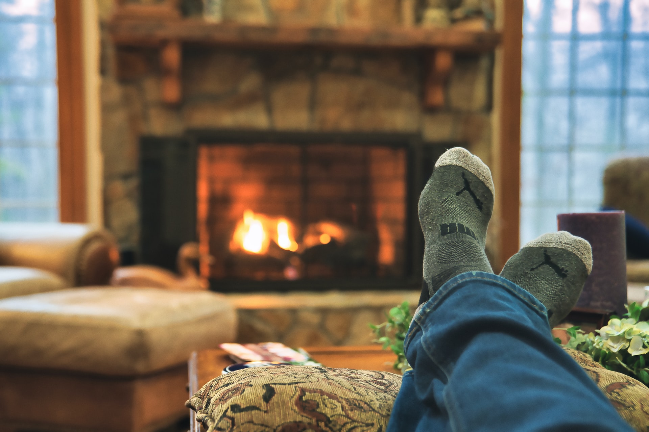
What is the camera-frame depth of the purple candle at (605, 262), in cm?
79.9
